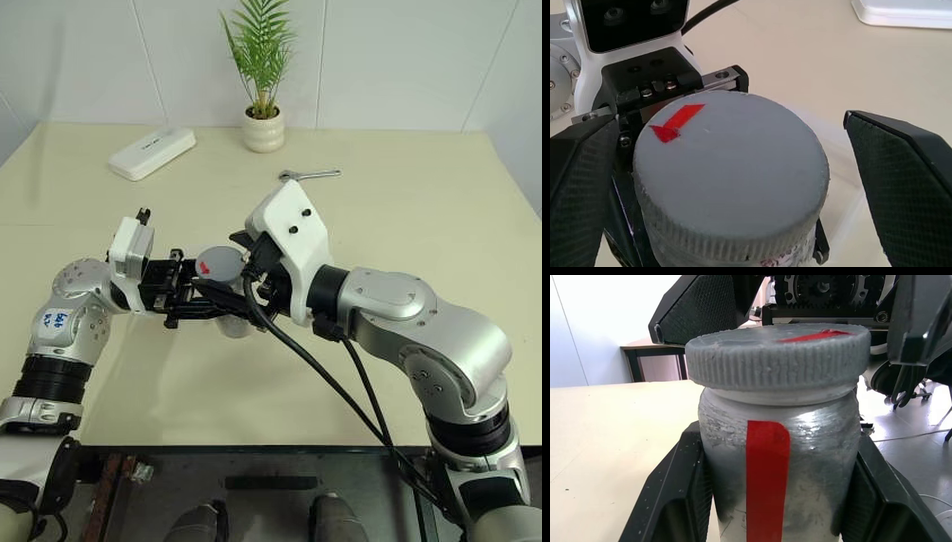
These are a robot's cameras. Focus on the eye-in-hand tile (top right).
**how wide would u say the grey lid at (729,161) is
Give it in cm.**
Roughly 4.5 centimetres.

**Need depth of the grey lid at (729,161) from the camera. Give it in cm.**
Roughly 8.5 centimetres from the viewpoint.

